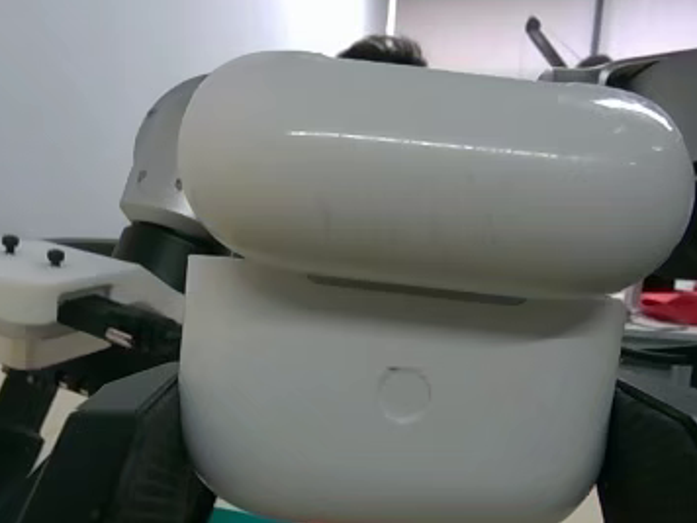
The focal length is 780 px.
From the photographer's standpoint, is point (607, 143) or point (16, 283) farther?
point (16, 283)

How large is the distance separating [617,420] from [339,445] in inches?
1.31

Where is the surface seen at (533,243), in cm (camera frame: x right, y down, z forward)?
(1.8, -0.2, 7.6)

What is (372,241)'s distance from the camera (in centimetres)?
7.7

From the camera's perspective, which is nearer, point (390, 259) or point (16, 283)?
point (390, 259)

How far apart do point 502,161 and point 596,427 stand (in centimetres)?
3.3

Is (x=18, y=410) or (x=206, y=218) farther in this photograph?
(x=18, y=410)

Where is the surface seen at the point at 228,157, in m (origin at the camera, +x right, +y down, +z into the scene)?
(-0.012, -0.010, 0.077)

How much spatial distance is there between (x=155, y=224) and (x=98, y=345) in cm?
6.1

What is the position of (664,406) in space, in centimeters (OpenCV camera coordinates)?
(3.4, 1.6, 8.2)

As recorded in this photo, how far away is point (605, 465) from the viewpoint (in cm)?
9.2

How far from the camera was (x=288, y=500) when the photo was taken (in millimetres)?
86

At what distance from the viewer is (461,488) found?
8.4 centimetres

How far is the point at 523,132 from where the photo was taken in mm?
77

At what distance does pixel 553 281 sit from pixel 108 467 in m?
0.047

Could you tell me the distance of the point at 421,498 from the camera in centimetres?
8.5

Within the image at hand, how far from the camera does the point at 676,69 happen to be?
0.298 m

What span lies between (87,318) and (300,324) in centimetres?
14.2

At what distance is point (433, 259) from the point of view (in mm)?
77

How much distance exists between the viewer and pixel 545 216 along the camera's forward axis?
0.075m
